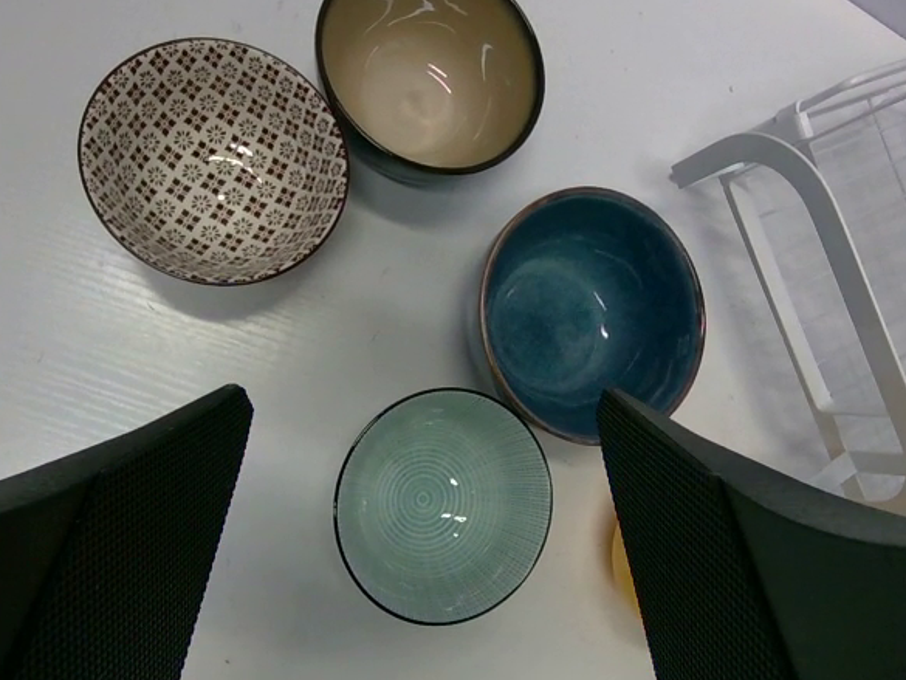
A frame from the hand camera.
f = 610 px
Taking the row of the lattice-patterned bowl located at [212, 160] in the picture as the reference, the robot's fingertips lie below it.
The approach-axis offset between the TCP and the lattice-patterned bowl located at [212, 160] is 18.8 cm.
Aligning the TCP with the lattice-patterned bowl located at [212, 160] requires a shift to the left.
